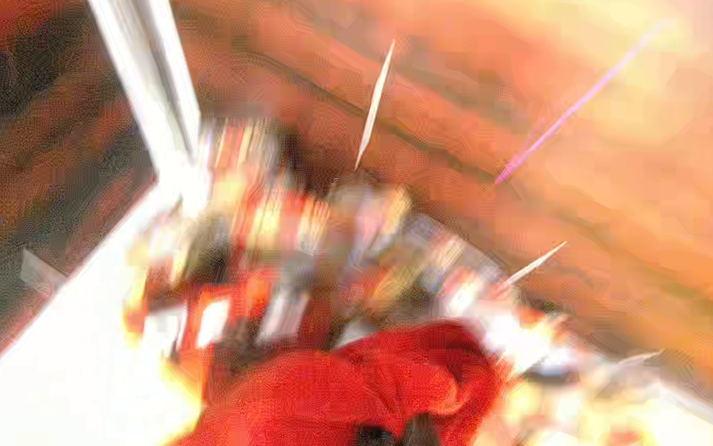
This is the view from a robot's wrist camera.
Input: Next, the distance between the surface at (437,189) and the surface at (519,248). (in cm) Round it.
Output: About 11 cm.
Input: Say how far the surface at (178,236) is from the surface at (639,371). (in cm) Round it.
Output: About 60 cm.
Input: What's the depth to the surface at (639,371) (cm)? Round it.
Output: About 46 cm.
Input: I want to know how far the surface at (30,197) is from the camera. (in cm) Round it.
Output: About 34 cm.
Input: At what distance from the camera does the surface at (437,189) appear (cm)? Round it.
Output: About 34 cm.
